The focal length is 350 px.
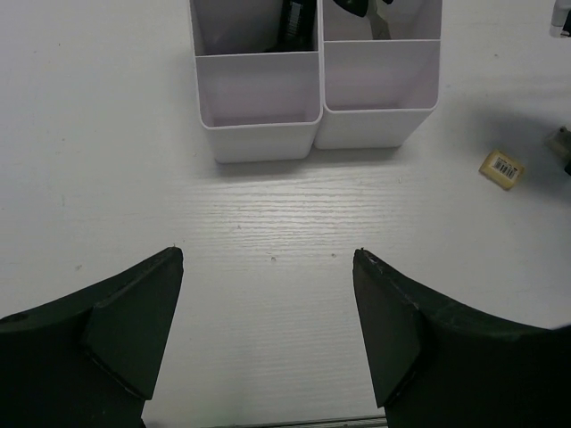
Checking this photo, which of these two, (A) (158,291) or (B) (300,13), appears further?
(B) (300,13)

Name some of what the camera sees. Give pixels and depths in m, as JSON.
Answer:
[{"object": "containers", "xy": [259, 134], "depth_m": 0.277}]

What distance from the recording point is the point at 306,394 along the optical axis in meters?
0.287

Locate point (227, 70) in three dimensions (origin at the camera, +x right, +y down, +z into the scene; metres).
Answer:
(-0.040, -0.113, 0.268)

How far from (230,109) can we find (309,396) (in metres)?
0.259

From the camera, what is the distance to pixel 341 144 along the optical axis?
329mm

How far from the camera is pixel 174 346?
0.291 metres

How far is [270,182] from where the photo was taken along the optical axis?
329 millimetres

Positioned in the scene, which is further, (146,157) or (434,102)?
(146,157)

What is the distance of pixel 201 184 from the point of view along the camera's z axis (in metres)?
0.326

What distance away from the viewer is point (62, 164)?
0.325 meters

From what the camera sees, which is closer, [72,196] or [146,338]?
[146,338]

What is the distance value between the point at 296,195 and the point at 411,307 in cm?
24.7

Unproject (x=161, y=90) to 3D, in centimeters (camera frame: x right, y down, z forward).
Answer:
(-11.7, -12.7, 34.8)

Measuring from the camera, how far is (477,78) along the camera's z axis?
36.6 cm

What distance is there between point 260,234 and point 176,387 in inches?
5.67

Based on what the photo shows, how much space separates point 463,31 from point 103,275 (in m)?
0.444

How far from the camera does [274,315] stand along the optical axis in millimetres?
301
